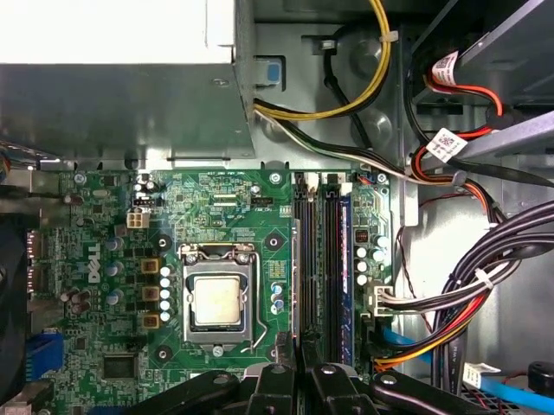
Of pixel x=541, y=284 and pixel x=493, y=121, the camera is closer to pixel x=493, y=121.
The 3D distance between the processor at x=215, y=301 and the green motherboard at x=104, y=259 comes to 8 centimetres.
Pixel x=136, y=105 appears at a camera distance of 13 centimetres.
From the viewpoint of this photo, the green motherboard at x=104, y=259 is 23 centimetres away.
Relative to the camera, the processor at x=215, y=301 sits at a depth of 23 centimetres.
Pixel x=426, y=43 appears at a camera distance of 22 centimetres.
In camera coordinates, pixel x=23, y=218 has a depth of 18 centimetres.
